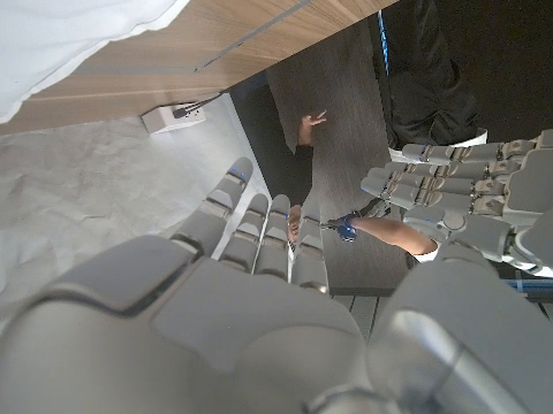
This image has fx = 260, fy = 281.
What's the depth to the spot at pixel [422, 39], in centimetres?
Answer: Roughly 69.3 cm from the viewpoint.
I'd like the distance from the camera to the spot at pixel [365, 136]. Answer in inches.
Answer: Around 66.8 in.
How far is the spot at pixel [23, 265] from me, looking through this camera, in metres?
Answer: Looks like 0.410 m.
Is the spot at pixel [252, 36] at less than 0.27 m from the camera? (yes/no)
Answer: No.
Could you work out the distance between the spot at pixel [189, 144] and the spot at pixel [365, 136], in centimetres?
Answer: Approximately 130.3 cm.
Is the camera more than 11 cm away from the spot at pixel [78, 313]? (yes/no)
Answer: No.
